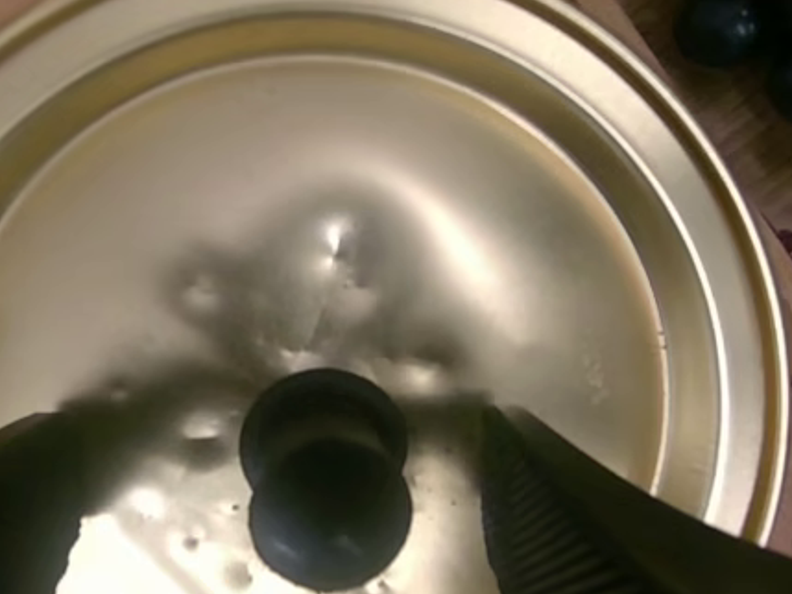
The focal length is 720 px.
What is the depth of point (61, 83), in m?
0.112
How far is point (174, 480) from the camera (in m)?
0.125
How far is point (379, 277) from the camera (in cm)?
12.4
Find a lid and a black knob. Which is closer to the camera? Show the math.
Lid: pixel (312, 179), depth ≈ 12.2 cm
Black knob: pixel (325, 476), depth ≈ 9.8 cm
Compare the depths: 9.8 < 12.2
Closer to the camera: black knob
